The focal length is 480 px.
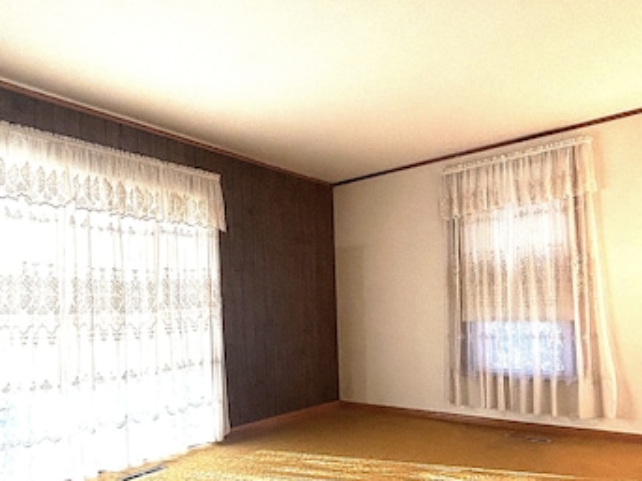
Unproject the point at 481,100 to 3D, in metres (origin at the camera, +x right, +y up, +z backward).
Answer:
(1.17, 0.99, -3.77)

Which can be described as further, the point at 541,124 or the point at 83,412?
the point at 541,124

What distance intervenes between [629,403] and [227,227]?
375 cm

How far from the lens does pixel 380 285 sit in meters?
5.43

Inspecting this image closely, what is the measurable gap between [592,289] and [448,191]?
1.59m

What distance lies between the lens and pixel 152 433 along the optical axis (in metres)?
3.51

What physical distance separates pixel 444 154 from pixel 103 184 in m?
3.20

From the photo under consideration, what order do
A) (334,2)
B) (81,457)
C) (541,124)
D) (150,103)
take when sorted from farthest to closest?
1. (541,124)
2. (150,103)
3. (81,457)
4. (334,2)

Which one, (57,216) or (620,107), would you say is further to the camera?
(620,107)

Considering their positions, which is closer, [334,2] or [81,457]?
[334,2]

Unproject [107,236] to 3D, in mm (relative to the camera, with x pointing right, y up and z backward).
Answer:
(-1561, 1, -3496)

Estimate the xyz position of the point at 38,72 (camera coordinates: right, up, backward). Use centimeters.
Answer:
(-176, 101, -309)

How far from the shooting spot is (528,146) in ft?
14.9

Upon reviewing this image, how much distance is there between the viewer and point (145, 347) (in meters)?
3.58

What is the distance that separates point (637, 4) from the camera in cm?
271

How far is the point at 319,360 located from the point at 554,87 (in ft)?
11.2

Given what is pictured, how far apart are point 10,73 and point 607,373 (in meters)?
4.82

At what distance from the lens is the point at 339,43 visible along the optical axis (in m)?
2.93

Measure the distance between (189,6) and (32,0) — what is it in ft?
2.42

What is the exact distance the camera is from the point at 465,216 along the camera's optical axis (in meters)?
4.80

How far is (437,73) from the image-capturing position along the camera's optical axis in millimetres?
3339

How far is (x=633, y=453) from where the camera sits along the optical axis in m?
3.50

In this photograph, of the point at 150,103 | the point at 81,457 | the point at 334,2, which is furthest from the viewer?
the point at 150,103
